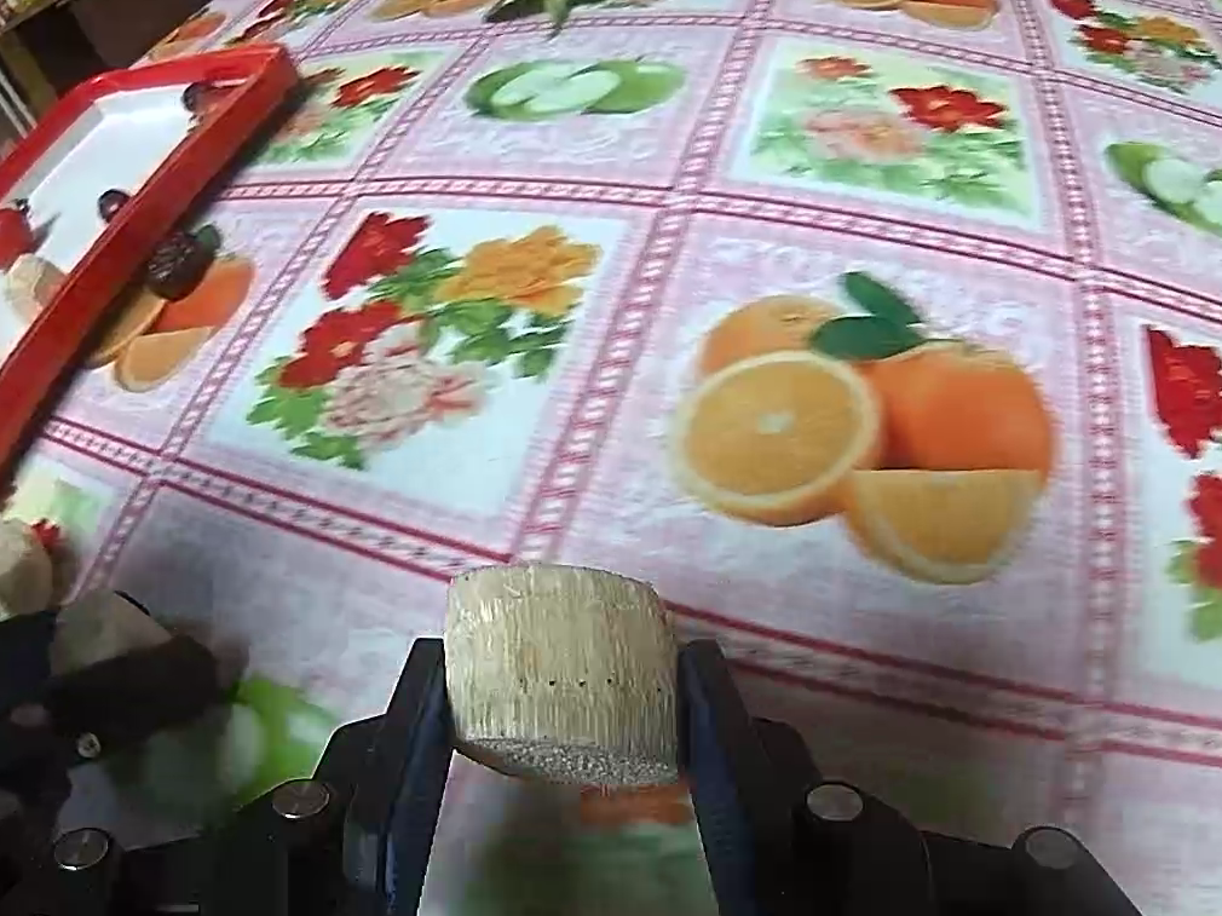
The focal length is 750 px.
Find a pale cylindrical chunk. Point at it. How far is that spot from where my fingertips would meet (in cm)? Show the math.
Where the fingertips would meet: at (561, 672), depth ≈ 12.9 cm
Pale cylindrical chunk: at (558, 657), depth ≈ 9.9 cm
Forward = object depth - fingertip depth = 9.9 - 12.9 = -3.0 cm
Right of the fingertips ≈ -0.1 cm
Down from the fingertips ≈ -1.1 cm
Total distance = √(forward² + right² + down²) = √((-3.0)² + (-0.1)² + (-1.1)²) = 3.2 cm
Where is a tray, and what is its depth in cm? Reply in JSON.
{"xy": [127, 133], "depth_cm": 34.9}
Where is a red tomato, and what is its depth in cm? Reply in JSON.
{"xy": [6, 237], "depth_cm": 28.5}
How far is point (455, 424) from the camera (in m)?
0.181
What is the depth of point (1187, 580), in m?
0.116
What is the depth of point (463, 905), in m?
0.121
